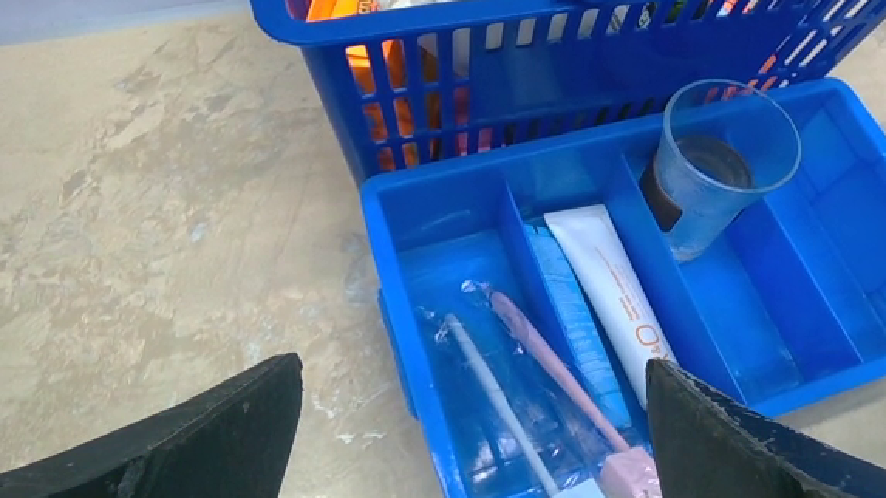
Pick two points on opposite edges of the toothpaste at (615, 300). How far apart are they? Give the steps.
Physical size: about 3.5 cm
Edge pixels: (596, 311), (641, 288)
Apparent size = sqrt((641 - 596)^2 + (311 - 288)^2) = 51 px
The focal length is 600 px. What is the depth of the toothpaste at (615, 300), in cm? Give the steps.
Distance from the camera = focal length * physical size / apparent size = 600 * 3.5 / 51 = 41.2 cm
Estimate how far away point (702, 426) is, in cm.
10.6
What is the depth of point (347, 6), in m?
0.33
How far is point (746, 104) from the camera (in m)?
0.38
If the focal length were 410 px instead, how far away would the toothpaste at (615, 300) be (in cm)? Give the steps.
Distance from the camera = focal length * physical size / apparent size = 410 * 3.5 / 51 = 28.1 cm
